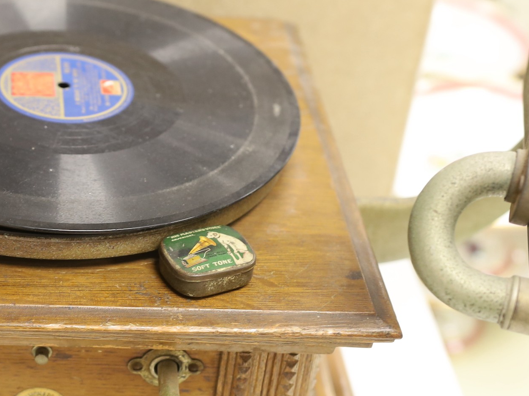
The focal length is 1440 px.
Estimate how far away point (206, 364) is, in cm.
68.8
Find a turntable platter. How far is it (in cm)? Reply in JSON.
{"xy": [54, 108], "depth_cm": 72.7}
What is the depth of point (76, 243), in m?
0.65
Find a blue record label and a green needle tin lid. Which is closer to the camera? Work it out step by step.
Blue record label: pixel (63, 88), depth ≈ 74.3 cm
Green needle tin lid: pixel (206, 260), depth ≈ 64.8 cm
Compare the depths: 64.8 < 74.3
Closer: green needle tin lid
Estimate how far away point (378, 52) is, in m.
0.97
